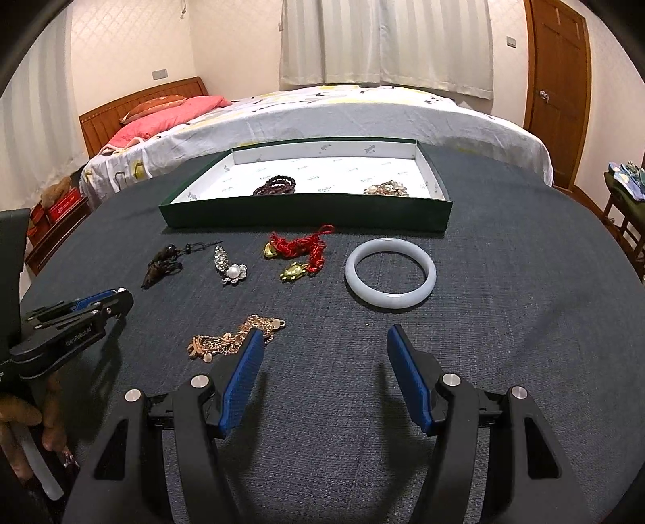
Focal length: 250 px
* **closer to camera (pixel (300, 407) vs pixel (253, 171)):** Pixel (300, 407)
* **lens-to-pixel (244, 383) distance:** 83 mm
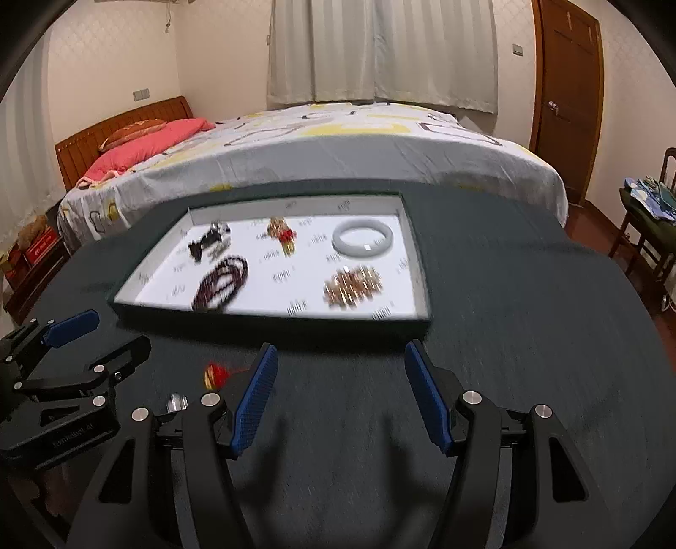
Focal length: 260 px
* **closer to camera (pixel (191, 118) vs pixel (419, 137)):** Pixel (419, 137)
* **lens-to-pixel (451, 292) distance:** 226 mm
